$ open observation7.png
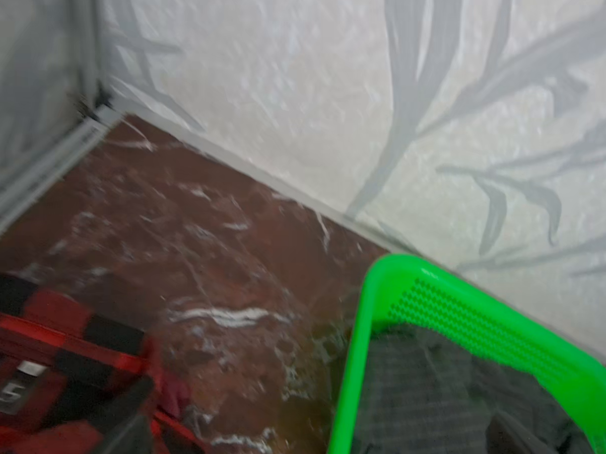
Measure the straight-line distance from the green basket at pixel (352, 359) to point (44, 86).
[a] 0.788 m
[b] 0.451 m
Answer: [b]
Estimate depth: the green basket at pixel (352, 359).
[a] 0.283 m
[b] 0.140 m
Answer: [a]
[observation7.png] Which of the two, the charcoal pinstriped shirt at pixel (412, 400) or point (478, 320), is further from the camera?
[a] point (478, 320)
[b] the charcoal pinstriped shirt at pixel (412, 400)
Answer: [a]
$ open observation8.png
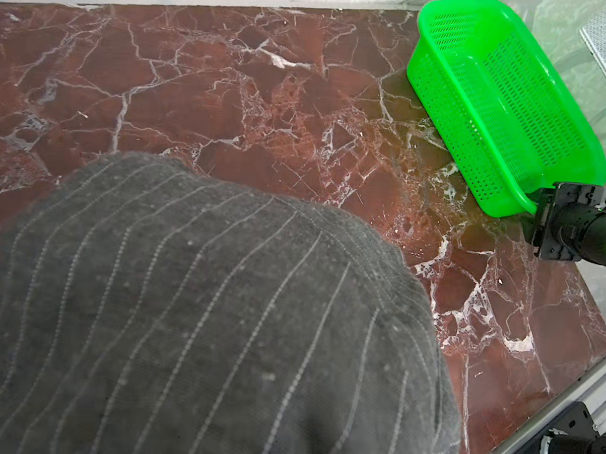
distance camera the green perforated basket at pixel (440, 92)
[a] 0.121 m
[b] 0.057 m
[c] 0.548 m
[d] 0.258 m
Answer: [c]
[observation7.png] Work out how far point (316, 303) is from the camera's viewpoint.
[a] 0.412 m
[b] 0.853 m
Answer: [a]
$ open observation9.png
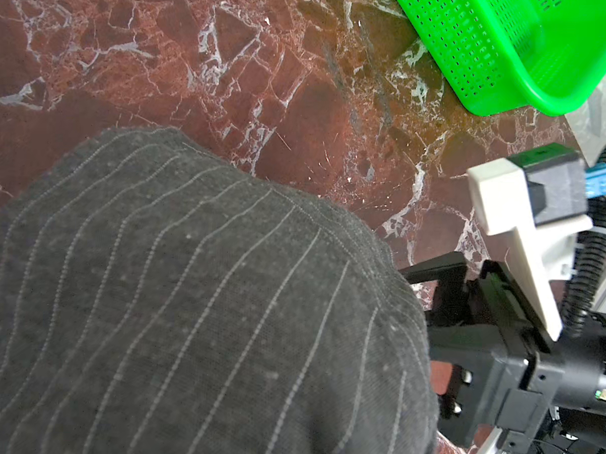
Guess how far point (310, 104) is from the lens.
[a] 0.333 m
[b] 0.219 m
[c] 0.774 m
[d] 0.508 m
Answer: [a]
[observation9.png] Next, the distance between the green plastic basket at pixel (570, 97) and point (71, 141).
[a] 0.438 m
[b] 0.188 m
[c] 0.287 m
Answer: [a]
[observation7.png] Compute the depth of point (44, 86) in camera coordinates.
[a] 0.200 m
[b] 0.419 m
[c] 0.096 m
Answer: [b]
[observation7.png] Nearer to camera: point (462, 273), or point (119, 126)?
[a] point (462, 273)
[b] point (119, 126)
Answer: [b]
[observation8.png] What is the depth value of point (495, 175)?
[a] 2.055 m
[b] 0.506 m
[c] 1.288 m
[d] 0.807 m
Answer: [b]
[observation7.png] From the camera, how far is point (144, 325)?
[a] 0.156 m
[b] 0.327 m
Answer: [b]
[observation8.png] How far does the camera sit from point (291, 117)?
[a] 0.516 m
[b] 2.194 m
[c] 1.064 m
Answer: [a]
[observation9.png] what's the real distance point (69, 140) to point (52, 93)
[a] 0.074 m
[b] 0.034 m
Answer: [b]
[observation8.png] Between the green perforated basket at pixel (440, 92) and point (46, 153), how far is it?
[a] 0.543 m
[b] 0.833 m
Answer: [a]
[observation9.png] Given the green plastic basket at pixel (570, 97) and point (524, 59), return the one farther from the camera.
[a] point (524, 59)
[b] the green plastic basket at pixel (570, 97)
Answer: [a]
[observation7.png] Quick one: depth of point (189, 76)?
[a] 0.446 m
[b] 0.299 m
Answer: [a]
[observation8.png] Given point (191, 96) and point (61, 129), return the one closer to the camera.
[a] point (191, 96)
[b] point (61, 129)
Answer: [b]
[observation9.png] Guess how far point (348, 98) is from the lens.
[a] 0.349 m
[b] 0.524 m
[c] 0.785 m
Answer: [a]
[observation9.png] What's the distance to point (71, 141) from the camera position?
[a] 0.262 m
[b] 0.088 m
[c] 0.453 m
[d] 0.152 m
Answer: [a]
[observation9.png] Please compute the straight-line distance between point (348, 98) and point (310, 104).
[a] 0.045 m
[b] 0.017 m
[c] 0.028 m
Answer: [a]
